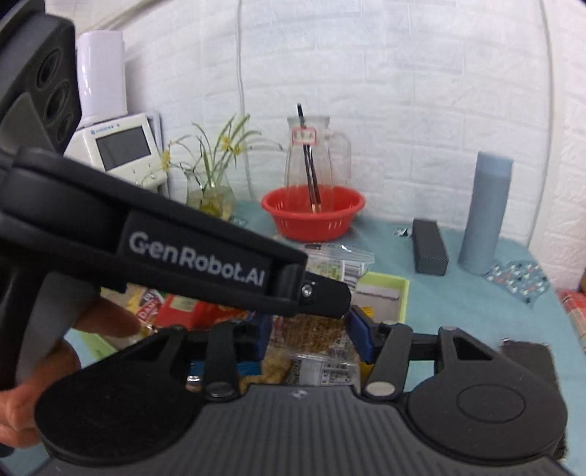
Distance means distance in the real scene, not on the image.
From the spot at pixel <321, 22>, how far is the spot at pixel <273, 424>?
Around 61.0 cm.
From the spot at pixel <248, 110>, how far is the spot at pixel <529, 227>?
Around 67.9 cm.
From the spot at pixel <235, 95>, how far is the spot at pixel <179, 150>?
Around 24.2 cm.
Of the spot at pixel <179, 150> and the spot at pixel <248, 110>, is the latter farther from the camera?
No.
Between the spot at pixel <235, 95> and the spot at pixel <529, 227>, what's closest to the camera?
The spot at pixel <529, 227>.
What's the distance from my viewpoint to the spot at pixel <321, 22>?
Around 41.8 cm.
